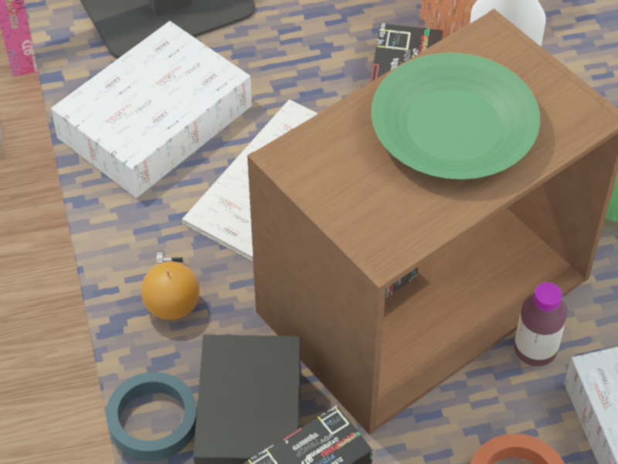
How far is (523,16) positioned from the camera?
1649 mm

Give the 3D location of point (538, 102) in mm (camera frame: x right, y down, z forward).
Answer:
(246, -139, 1525)

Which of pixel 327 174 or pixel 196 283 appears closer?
pixel 327 174

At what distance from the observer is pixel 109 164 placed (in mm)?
1813

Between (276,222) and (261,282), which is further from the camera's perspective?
(261,282)

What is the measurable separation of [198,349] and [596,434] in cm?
47.0

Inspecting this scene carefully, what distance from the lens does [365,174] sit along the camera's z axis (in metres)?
1.466

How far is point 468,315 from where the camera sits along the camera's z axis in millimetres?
1700

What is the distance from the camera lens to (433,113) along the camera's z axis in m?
1.511

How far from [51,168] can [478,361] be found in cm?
152.3

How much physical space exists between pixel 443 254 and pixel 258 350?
297 mm

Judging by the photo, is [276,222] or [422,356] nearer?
[276,222]

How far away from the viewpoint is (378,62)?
6.266ft

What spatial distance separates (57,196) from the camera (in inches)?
115.36

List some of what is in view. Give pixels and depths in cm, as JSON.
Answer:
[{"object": "bolt", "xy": [169, 259], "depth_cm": 174.6}]

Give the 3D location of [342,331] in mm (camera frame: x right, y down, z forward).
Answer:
(36, 106, 1517)

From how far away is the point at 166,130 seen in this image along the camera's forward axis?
181.0 cm

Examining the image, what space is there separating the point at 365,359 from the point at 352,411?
0.134 m
